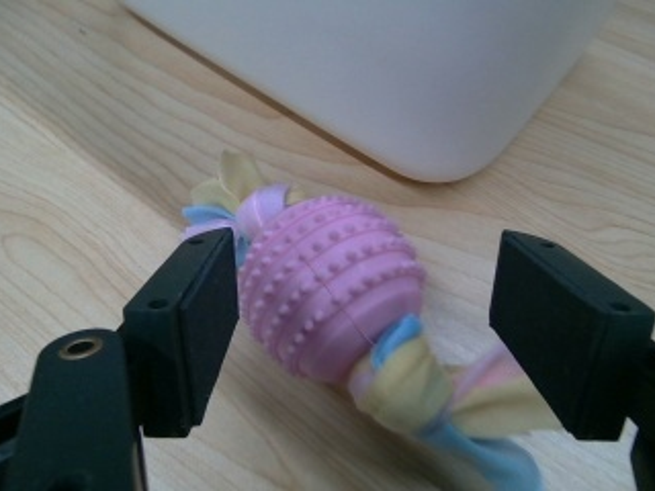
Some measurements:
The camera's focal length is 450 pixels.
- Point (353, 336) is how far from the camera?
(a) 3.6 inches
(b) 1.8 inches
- a
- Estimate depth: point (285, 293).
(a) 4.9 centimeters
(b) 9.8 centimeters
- b
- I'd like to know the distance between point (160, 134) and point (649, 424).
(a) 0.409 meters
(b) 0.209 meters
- b
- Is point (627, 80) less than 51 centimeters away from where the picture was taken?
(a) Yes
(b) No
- a
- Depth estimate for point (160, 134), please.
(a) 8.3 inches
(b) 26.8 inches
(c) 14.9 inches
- a
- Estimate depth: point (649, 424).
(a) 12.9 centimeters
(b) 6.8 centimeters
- b
